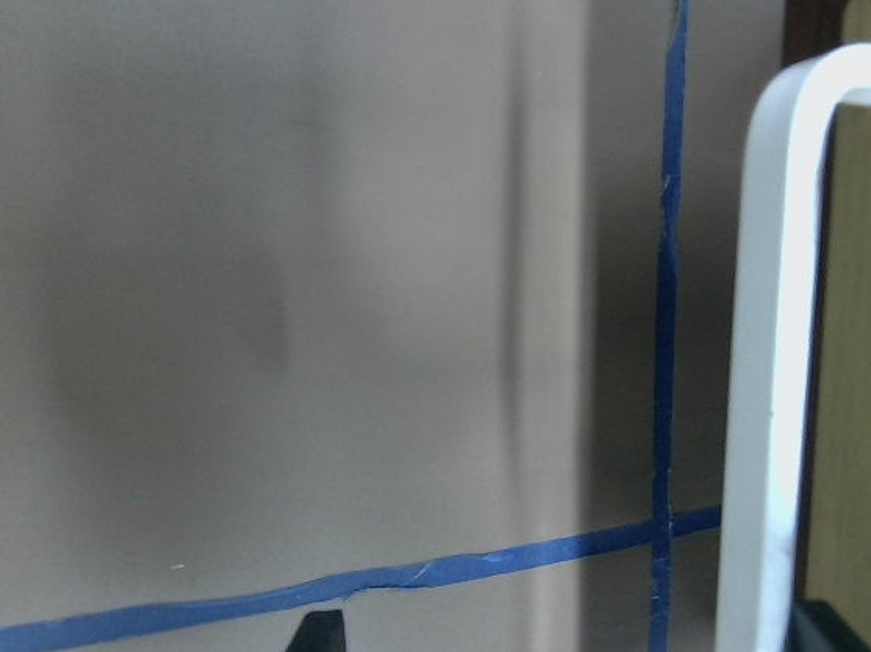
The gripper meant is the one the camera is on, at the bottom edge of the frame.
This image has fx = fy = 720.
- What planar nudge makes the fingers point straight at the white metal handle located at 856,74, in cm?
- Right: 5.1 centimeters, then up: 11.2 centimeters.
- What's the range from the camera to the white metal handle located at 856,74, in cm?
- 13.1 centimeters.
